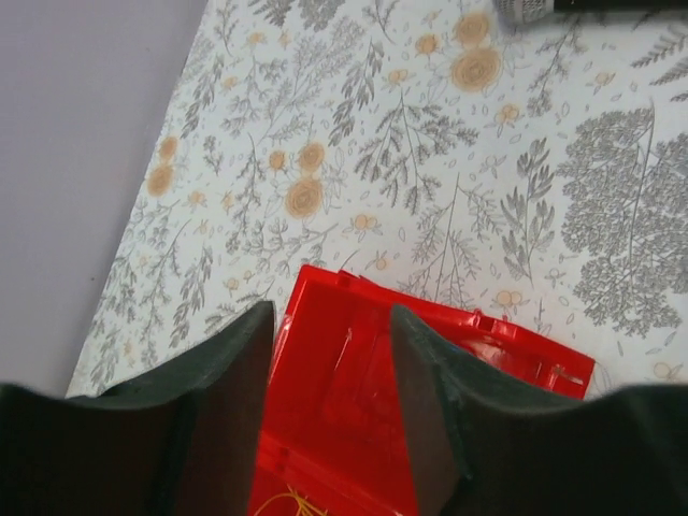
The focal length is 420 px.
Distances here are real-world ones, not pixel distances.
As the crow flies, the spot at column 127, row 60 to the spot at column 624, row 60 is forty-eight centimetres.
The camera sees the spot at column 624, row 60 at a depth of thirty centimetres.
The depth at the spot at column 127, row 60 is forty-seven centimetres.
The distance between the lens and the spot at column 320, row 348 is thirty-one centimetres.
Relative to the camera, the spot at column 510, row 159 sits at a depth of thirty-two centimetres.
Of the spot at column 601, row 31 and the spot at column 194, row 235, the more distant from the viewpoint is the spot at column 194, row 235.
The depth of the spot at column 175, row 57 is fifty-two centimetres.
